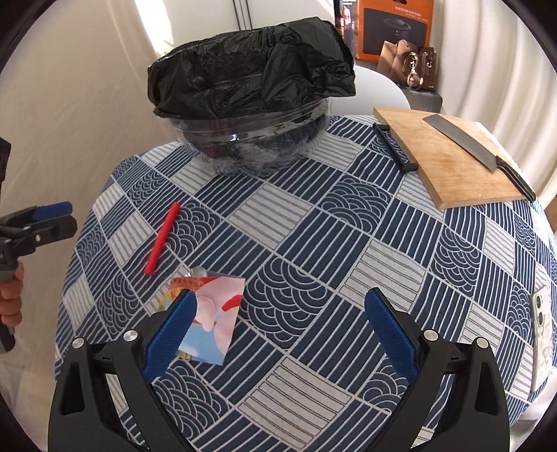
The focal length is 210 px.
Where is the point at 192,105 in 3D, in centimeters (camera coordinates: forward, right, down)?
(16.8, -8.2, -12.0)

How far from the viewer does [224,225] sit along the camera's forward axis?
0.250 m

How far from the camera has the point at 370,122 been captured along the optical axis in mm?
340

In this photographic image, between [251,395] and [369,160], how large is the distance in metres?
0.325

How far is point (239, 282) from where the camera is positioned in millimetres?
176

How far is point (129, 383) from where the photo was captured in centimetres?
4.0

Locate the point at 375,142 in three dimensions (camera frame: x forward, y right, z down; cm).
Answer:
(30.6, 16.1, -14.6)

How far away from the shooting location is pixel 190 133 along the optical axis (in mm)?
222

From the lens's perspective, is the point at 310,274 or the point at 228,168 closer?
the point at 310,274

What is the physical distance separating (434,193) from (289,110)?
0.211 meters

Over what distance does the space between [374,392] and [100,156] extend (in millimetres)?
873

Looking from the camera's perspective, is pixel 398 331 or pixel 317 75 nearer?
pixel 398 331

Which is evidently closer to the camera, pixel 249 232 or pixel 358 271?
pixel 358 271

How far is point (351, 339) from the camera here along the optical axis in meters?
0.166

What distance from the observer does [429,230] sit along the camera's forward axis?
0.691 feet

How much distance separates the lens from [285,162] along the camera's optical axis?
0.855 ft

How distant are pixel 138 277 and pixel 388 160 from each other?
1.258ft

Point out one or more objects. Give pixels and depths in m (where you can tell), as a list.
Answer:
- wooden cutting board [449, 156]: 0.252 m
- red straw [162, 238]: 0.241 m
- white chair [379, 90]: 0.391 m
- cleaver [477, 153]
- black bag [251, 93]: 0.160 m
- orange box [393, 24]
